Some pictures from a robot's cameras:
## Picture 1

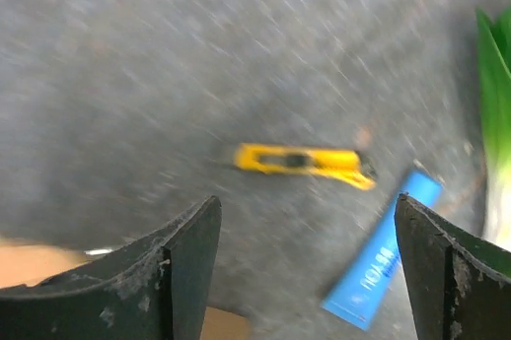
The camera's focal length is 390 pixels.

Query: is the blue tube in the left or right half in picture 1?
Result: right
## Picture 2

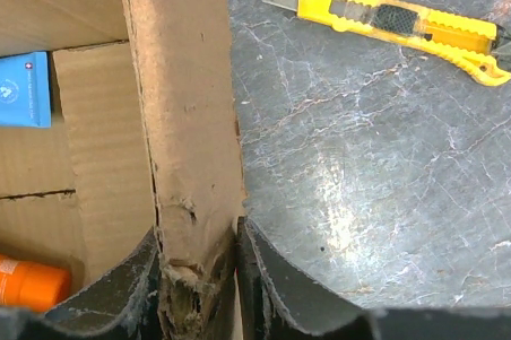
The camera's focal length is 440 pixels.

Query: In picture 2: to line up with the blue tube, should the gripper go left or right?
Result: left
